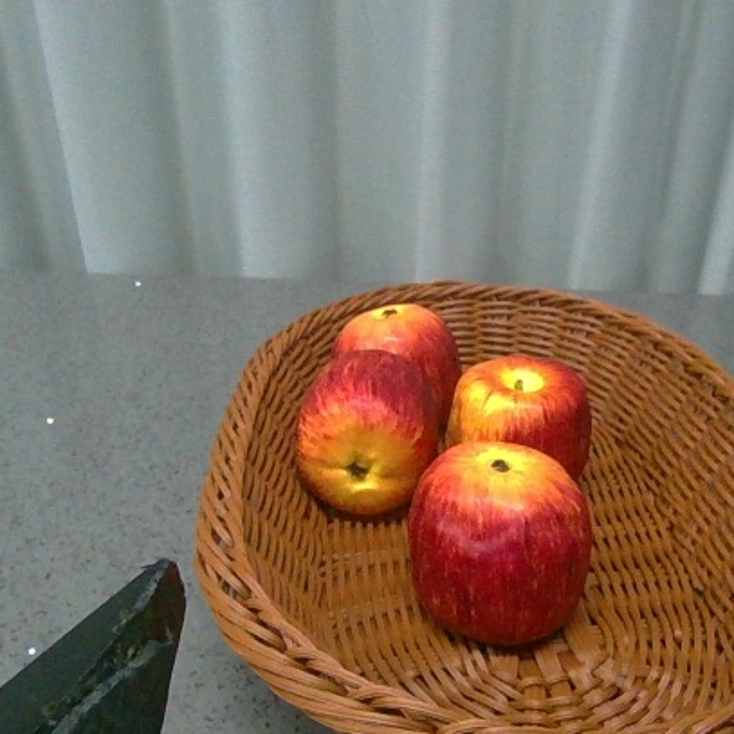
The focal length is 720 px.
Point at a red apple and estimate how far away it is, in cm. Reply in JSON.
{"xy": [500, 518], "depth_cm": 24.5}
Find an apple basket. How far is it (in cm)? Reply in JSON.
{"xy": [659, 693], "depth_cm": 24.7}
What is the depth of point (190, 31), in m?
0.583
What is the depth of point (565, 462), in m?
0.319
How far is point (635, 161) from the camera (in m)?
0.611
